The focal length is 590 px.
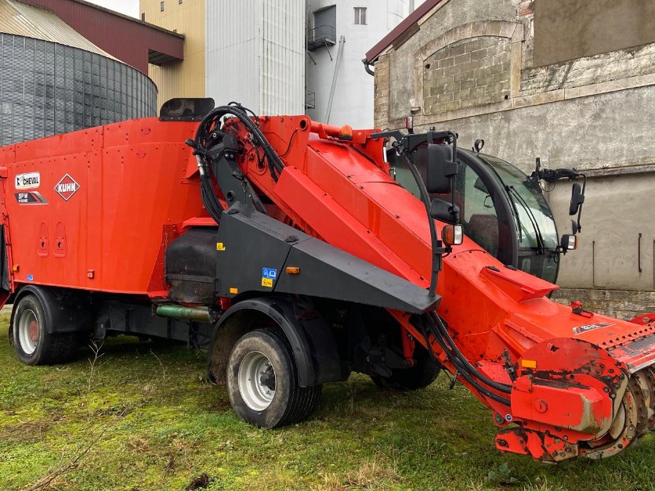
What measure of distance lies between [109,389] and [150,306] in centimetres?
94

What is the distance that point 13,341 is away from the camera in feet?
24.9

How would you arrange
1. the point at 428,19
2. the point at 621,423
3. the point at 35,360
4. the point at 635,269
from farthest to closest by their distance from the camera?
the point at 428,19 → the point at 635,269 → the point at 35,360 → the point at 621,423

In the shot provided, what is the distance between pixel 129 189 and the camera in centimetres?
589

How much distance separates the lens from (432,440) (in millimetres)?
4356

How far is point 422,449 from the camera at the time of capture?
414cm

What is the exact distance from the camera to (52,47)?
810 inches

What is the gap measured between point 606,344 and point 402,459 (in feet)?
5.06

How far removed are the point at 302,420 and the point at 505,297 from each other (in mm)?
1932

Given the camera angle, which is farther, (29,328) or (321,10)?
(321,10)

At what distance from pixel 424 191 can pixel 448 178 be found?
1.02 ft

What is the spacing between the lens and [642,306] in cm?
907

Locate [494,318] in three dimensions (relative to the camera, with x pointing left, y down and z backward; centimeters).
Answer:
(-109, 47, -378)

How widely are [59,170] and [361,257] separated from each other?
4.19 m

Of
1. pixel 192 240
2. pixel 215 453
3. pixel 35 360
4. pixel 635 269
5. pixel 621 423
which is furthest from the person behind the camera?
pixel 635 269

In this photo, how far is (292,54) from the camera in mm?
24988

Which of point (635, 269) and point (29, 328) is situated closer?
point (29, 328)

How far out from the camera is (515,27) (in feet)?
34.4

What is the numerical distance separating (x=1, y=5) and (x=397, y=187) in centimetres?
2440

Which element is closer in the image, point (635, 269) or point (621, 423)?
point (621, 423)

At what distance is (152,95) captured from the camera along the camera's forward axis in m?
24.9

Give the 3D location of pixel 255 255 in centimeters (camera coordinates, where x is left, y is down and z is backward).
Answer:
(58, 8, -476)

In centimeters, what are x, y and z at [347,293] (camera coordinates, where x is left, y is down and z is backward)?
(-14, 33, -408)
